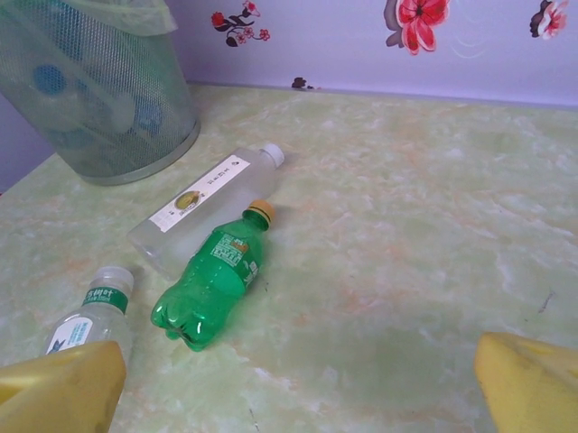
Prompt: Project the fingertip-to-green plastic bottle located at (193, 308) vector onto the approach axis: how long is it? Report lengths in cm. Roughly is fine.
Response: About 16 cm

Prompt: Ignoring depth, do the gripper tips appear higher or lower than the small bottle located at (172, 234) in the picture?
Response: Lower

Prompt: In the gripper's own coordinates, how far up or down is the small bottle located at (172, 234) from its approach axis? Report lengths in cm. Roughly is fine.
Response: 9 cm down

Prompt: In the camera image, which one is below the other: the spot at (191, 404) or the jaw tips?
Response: The spot at (191, 404)

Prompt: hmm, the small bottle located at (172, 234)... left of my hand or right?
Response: Left

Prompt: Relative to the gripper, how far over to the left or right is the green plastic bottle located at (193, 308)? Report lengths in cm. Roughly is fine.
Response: 8 cm left

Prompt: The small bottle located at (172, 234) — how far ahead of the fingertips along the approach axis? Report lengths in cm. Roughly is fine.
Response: About 24 cm

